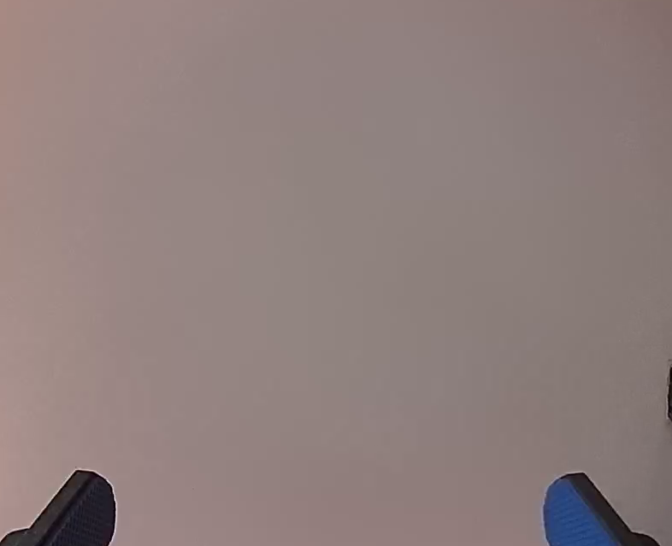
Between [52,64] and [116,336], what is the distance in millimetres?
294

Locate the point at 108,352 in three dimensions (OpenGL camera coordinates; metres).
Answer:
(-0.201, -0.068, -0.436)

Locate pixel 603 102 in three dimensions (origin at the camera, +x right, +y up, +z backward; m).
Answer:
(0.353, 0.232, -0.617)

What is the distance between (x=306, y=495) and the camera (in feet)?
1.516

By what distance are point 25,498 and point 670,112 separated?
94.1 cm

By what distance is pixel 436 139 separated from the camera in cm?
54.6

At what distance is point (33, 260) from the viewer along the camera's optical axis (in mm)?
429

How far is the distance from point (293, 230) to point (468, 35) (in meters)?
0.321

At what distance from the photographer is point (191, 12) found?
0.504 m

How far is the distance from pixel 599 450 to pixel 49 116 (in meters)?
0.711

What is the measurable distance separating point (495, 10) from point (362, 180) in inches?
11.93

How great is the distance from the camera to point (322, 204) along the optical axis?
51.0 centimetres

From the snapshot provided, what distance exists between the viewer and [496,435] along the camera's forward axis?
20.62 inches

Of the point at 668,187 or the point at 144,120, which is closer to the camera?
the point at 144,120

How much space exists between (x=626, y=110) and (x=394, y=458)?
549 mm

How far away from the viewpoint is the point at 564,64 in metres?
0.606

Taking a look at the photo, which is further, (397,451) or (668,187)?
(668,187)

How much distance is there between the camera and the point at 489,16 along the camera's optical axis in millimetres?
584

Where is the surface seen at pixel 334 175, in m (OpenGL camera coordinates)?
(-0.001, 0.096, -0.515)

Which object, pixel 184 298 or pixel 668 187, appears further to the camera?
pixel 668 187

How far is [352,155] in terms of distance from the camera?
521 millimetres
